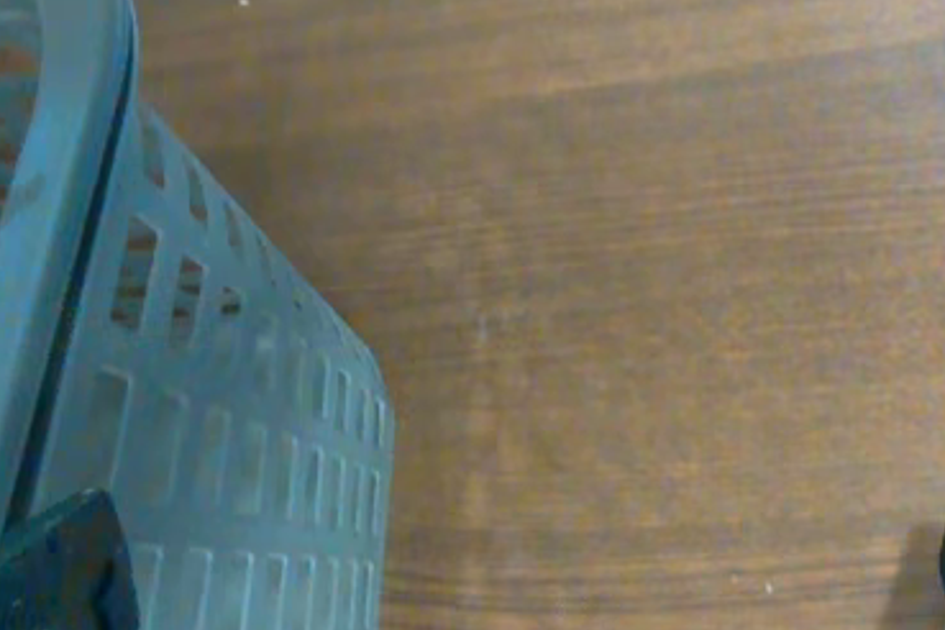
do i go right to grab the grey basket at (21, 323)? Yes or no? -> No.
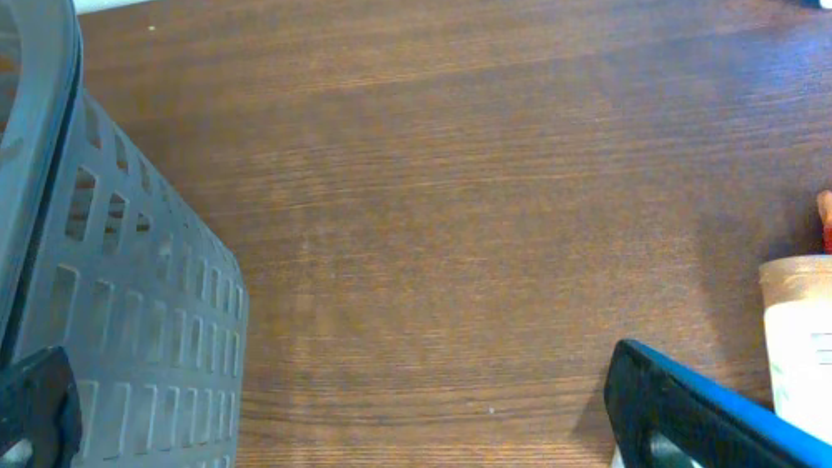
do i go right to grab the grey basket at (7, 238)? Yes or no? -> No.
